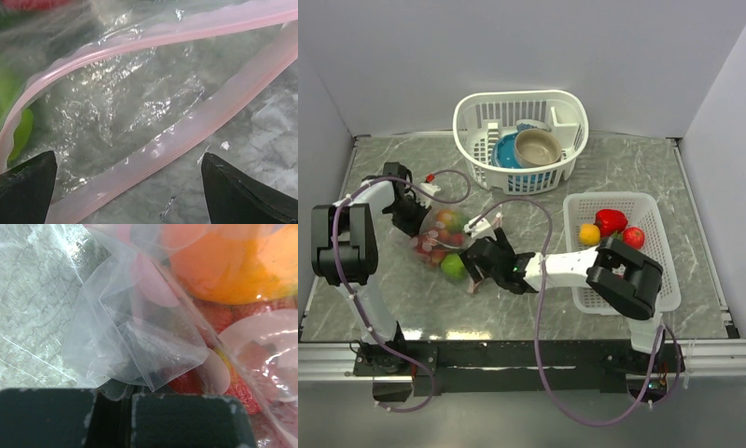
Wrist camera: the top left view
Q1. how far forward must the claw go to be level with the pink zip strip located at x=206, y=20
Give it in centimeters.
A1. 8.4 centimeters.

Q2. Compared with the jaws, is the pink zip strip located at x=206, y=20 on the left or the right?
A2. Right.

